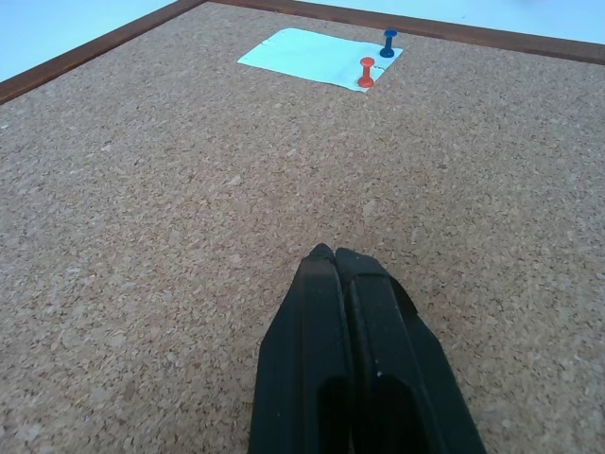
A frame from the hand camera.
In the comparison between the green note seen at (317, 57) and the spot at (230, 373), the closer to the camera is the spot at (230, 373).
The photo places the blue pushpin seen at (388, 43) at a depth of 7.6 inches.
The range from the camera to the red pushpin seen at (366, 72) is 6.9 inches.
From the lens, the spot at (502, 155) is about 5.5 inches away.
